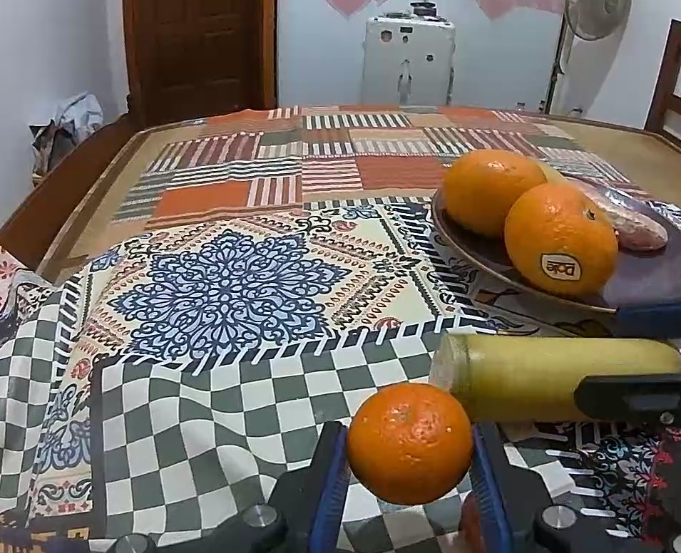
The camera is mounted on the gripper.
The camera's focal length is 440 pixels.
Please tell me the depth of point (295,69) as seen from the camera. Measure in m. 1.946 meters.
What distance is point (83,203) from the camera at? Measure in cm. 79.9 centimeters.
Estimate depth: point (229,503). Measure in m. 0.139 meters.
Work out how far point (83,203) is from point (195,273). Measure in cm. 71.2 centimeters.
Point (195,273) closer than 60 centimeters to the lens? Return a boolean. True
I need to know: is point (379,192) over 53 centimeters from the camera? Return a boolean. True
